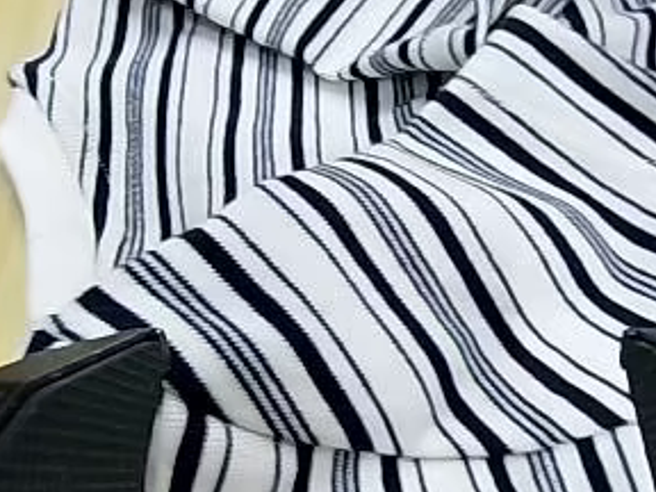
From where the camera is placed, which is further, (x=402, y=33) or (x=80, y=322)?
(x=402, y=33)

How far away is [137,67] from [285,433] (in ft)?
0.396

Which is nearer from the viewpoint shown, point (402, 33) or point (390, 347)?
point (390, 347)

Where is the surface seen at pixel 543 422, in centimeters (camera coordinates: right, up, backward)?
(3.9, -3.2, -11.8)

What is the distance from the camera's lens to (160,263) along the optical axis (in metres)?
0.141

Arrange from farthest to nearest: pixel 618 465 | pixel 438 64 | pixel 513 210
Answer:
pixel 438 64
pixel 513 210
pixel 618 465

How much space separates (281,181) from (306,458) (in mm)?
58

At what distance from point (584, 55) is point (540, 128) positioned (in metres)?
0.020

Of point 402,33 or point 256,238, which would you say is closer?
point 256,238

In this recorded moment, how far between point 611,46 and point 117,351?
0.128 m

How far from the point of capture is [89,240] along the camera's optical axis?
0.167 metres

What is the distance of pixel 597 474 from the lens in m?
0.113

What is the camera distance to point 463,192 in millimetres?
141

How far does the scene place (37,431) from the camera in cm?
7.2

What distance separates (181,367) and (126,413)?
3.2 centimetres

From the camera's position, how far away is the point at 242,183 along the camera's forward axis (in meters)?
0.165

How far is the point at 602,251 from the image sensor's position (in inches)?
5.24

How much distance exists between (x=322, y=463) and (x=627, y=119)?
97 millimetres

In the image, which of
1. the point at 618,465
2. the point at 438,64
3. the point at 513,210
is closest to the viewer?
the point at 618,465

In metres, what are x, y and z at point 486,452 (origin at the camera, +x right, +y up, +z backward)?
(0.028, -0.037, -0.118)

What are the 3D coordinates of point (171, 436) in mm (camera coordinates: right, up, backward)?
(-27, -33, -121)

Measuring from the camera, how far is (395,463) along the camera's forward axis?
11.9 centimetres

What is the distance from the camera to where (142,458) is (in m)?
0.096
